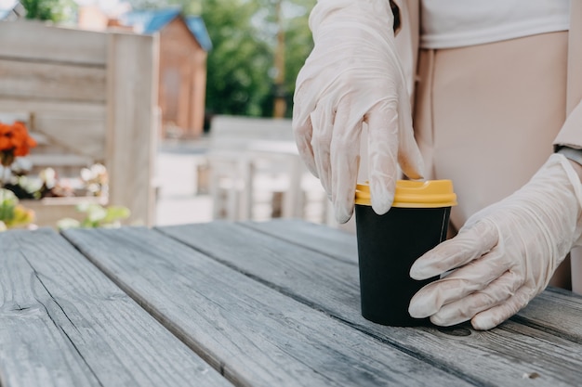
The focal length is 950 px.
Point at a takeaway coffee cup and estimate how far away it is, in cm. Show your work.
Location: (398, 245)
Edges: (374, 321), (420, 182)
Size in the image = √((420 - 374)² + (321 - 182)²) = 146 px
True size ≈ 11.8 cm
Depth = focal length × true size / size in the image = 950 × 11.8 / 146 = 76.8 cm
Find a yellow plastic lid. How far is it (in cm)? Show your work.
Location: (415, 194)
Edges: (356, 194), (456, 194)
Size in the image = 456 - 356 = 100 px
True size ≈ 7.9 cm
Depth = focal length × true size / size in the image = 950 × 7.9 / 100 = 75.0 cm
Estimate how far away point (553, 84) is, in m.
0.930
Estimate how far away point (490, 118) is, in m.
0.967
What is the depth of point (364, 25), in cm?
86.3
